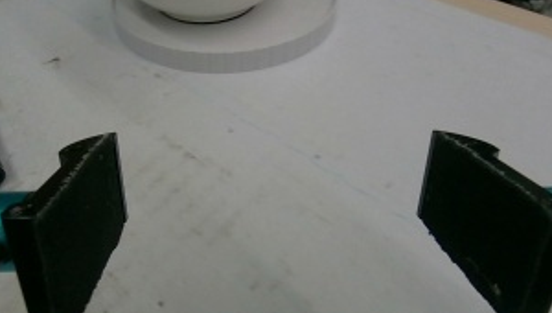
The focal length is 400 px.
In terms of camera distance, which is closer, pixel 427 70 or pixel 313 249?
pixel 313 249

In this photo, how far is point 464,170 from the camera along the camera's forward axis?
9.6 cm

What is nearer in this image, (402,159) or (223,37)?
(402,159)

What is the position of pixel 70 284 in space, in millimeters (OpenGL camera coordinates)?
(-42, -26, -76)

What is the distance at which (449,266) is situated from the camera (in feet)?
0.560

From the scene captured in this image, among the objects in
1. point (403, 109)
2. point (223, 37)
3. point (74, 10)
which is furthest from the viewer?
point (74, 10)

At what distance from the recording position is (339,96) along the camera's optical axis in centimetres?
24.4

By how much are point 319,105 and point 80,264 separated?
178mm

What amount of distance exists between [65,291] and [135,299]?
84 mm

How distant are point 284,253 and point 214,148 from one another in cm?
7.1

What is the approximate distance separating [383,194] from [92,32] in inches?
9.08

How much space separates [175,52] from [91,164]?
0.576 feet

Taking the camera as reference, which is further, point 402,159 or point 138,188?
point 402,159

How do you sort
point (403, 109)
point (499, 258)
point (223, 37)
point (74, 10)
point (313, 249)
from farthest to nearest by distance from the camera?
point (74, 10), point (223, 37), point (403, 109), point (313, 249), point (499, 258)

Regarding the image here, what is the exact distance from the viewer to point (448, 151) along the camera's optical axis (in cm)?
10.2

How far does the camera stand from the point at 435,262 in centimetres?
17.2

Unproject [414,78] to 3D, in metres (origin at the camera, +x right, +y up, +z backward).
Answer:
(0.085, 0.048, -0.259)

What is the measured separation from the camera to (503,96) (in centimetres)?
25.0

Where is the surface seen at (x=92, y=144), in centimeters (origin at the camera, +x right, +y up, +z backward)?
(-4.6, 0.3, -9.6)

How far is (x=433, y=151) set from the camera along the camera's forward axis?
0.352ft

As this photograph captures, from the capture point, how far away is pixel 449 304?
15.9 cm

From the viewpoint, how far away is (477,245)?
0.091m

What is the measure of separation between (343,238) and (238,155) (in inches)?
2.68
